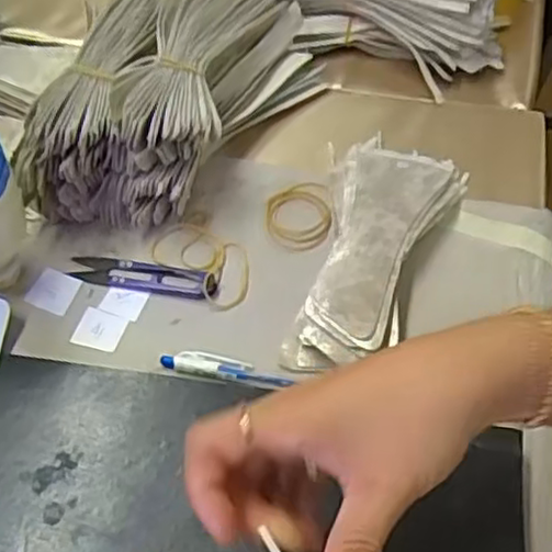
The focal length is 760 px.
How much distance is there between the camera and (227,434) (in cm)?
29.3

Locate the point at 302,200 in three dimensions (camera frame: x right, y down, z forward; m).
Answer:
(0.019, -0.054, 0.551)

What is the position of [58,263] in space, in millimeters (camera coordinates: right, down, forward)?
(-148, -8, 512)

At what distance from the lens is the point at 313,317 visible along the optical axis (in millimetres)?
459

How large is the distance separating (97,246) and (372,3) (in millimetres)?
308

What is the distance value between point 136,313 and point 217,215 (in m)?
0.10

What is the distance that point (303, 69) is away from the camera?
2.040 ft

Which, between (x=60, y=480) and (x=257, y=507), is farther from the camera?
(x=60, y=480)

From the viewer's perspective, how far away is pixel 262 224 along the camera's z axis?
21.31 inches

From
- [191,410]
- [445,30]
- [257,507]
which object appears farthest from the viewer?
[445,30]

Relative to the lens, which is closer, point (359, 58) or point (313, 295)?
point (313, 295)

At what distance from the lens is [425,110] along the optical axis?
2.050 feet

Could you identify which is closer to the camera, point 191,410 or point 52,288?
point 191,410

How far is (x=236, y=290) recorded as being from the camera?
50.5 cm

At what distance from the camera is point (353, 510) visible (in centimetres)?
28.3

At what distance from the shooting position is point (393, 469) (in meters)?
0.28

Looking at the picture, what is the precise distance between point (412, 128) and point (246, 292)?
0.754 feet

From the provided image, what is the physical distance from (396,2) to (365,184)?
19.8 centimetres

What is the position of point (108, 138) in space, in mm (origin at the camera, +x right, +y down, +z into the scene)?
(-108, -88, 487)

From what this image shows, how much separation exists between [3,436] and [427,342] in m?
0.25

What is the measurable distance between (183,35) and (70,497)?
1.061ft

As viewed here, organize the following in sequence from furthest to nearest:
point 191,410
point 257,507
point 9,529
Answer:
point 191,410, point 9,529, point 257,507

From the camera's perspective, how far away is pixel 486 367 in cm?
29.1
